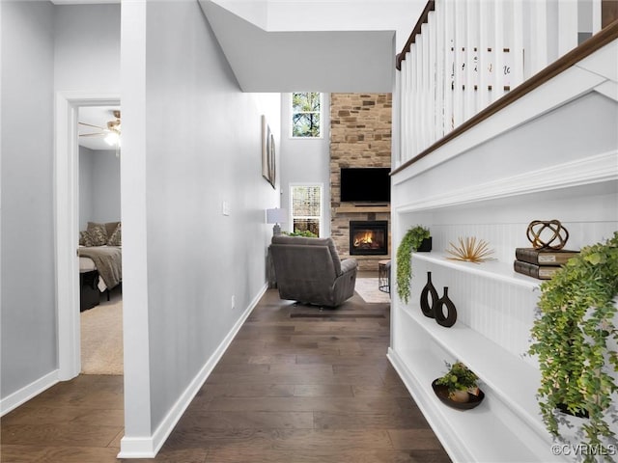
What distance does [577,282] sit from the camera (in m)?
0.74

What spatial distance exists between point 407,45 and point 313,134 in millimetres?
5901

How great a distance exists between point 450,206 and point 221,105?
2.01m

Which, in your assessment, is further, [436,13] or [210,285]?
[210,285]

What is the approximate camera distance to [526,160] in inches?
37.5

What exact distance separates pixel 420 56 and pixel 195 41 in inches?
56.6

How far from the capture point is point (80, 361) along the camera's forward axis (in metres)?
2.30

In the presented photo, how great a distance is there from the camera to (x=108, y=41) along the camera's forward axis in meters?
2.14

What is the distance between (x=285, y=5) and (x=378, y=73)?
1.14 m

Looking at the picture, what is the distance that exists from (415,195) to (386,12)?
1481mm

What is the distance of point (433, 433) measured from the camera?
5.12 feet

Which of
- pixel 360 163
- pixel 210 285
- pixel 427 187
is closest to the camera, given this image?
pixel 427 187

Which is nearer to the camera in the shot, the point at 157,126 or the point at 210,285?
the point at 157,126

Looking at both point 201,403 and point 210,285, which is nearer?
point 201,403

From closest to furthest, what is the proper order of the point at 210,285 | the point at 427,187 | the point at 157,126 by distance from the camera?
the point at 157,126, the point at 427,187, the point at 210,285

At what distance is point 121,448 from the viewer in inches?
56.5

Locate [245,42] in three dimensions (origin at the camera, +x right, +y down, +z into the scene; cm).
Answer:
(-51, -152, 254)

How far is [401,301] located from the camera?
2334 millimetres

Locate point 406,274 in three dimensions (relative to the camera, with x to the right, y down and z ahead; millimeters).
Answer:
(645, 286, 2092)

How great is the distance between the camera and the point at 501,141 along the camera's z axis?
1.08m

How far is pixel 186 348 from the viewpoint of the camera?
1855 millimetres

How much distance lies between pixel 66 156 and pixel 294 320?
2.48 m

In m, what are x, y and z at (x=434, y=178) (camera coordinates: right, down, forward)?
(0.67, -0.28, 1.69)
